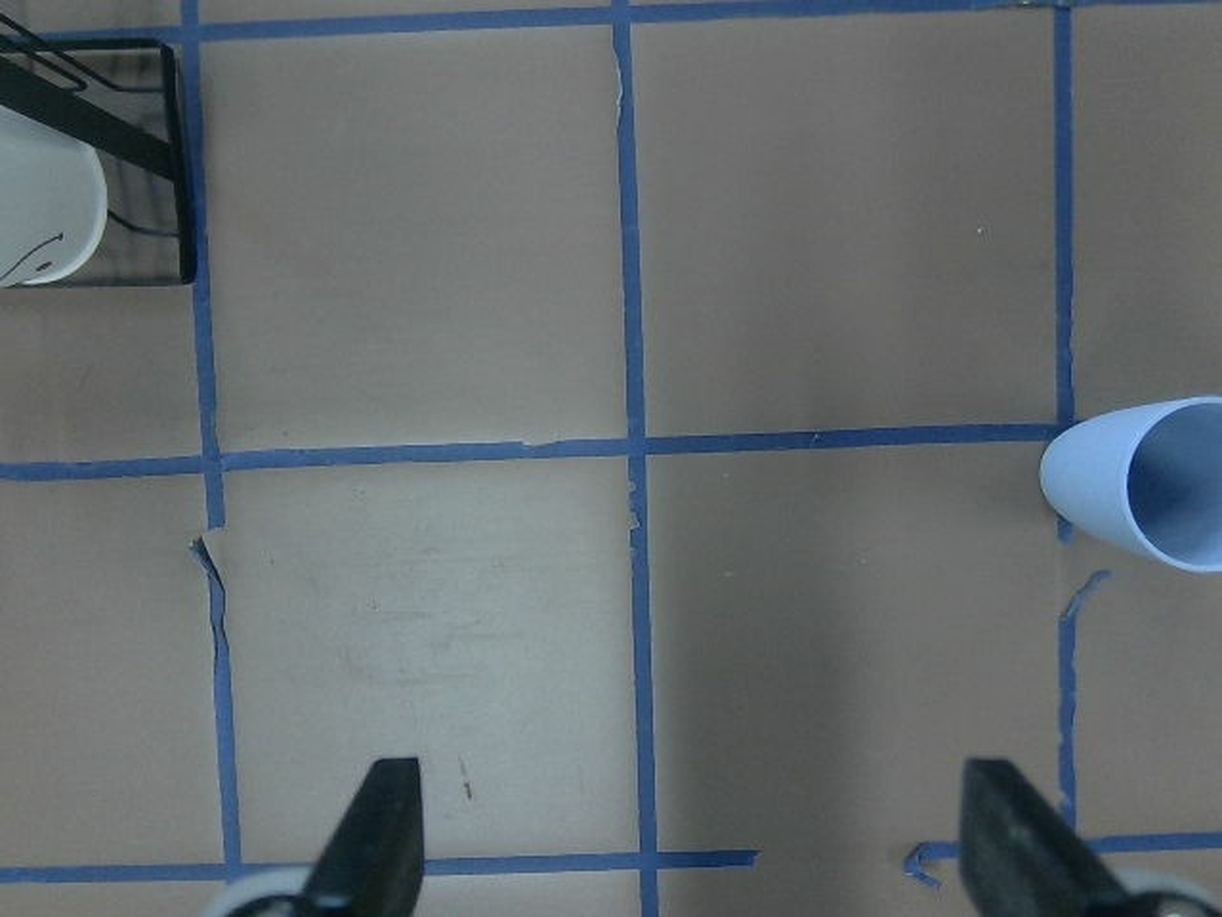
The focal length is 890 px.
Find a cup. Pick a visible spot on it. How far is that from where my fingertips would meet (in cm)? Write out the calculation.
Where the fingertips would meet: at (684, 779), depth ≈ 16.0 cm
Cup: at (1104, 486), depth ≈ 41.3 cm
Forward = object depth − fingertip depth = 41.3 − 16.0 = 25.3 cm
Right of the fingertips ≈ 21.6 cm
Down from the fingertips ≈ -4.6 cm
Distance = √(forward² + right² + down²) = √(25.3² + 21.6² + (-4.6)²) = 33.6 cm
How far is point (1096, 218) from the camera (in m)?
0.490
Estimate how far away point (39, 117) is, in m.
0.361
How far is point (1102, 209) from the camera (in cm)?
48.9
